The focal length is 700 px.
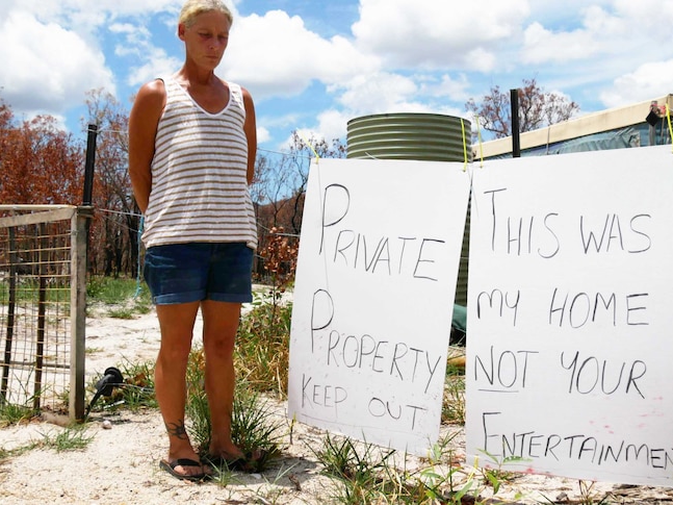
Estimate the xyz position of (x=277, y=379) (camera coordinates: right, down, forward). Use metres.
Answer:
(-0.37, 0.79, 4.39)

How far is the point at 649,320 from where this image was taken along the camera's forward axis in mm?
2098

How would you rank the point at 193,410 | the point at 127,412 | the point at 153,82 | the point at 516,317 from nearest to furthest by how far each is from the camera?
the point at 516,317
the point at 153,82
the point at 193,410
the point at 127,412

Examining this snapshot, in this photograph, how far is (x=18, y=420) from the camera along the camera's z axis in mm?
3781

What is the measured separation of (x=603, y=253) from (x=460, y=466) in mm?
1136

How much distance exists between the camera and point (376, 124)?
18.0 ft

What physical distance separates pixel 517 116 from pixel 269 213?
48.7 ft

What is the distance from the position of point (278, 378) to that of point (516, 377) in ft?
7.62

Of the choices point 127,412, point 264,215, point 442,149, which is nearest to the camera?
point 127,412

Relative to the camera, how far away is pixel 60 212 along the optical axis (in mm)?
3743

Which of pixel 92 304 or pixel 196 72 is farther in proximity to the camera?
pixel 92 304

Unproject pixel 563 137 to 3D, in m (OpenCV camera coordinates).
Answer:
(2.75, -1.39, 8.31)

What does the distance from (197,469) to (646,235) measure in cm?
188

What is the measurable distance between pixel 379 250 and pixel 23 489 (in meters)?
1.68

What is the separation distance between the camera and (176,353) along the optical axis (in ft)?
9.17

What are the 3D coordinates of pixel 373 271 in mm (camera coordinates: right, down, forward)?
(139, 69, 2580)

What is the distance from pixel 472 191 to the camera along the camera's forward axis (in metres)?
2.43

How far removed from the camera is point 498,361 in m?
2.31

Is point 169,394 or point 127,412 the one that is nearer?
point 169,394

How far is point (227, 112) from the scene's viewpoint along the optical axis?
2.76 meters

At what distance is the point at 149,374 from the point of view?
440cm

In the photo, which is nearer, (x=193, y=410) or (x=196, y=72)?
(x=196, y=72)

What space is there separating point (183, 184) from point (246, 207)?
0.26m
